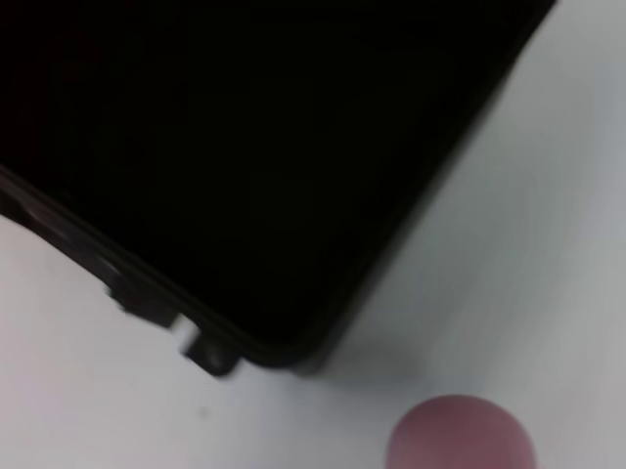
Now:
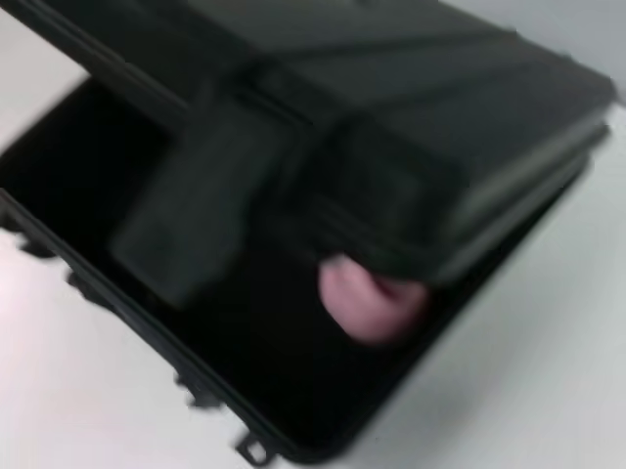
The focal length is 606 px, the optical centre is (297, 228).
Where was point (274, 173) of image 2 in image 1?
moved
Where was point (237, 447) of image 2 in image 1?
[188, 354]
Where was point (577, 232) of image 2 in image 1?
[559, 104]
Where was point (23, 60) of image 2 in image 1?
out of view
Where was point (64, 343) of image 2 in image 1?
out of view
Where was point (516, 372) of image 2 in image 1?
[503, 261]
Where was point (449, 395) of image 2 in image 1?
[431, 293]
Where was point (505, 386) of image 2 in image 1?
[491, 277]
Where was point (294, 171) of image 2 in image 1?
moved
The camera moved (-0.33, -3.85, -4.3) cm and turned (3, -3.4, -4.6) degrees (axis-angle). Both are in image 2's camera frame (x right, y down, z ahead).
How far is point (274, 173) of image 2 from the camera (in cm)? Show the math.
Same point in image 1: it moved, so can't triangulate
Depth by eye ≈ 12.8 cm
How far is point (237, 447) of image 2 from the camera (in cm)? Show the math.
Same point in image 1: (188, 354)
Lens distortion: small
Corrected for the turn = (188, 354) rotated by (-3, 3.4, 4.6) degrees = (213, 378)
Shift in y = 378 − 447 = -69 px
Pixels from centre = 378 − 228 = 150 px
Depth = (focal length × move down − pixels from centre × move ahead) ÷ shift = (606 × (-3.85) − 150 × (-4.3)) ÷ (-69) = (-2333.1 − (-645)) ÷ (-69) = -1688.1 ÷ (-69) = 24.5 cm
